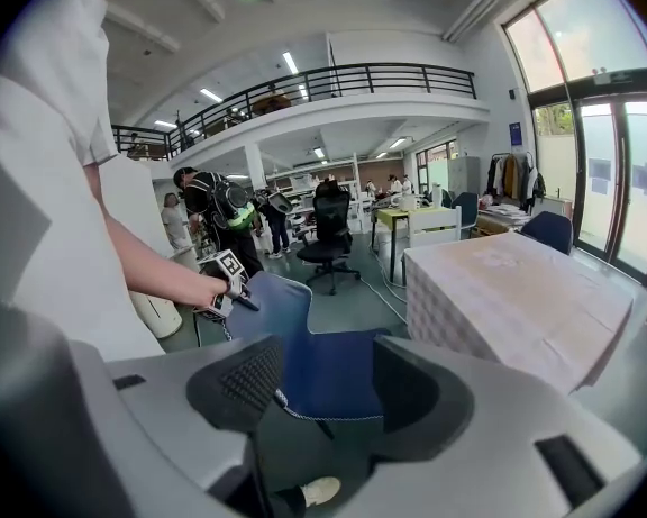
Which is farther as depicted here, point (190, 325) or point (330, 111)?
point (330, 111)

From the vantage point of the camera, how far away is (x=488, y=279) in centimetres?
38.8

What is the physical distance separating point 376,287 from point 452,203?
66.56 inches

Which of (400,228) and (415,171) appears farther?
(415,171)

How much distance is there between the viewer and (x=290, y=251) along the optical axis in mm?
3477

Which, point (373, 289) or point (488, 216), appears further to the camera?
point (488, 216)

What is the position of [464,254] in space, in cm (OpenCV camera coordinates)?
(55.3, -1.5, 55.0)

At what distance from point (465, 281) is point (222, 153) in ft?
14.681

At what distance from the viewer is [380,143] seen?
4.442 metres

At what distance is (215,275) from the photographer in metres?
0.384

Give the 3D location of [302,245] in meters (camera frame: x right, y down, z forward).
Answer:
(-0.451, -0.291, 3.661)

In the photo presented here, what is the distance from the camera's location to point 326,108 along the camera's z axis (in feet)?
8.194

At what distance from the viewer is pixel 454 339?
356 millimetres

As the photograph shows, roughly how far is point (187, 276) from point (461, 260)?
2.688 ft

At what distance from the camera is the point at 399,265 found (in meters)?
2.064

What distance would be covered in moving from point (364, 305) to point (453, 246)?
105.4 centimetres

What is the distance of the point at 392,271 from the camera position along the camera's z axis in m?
1.717

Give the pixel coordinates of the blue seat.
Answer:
(326, 369)
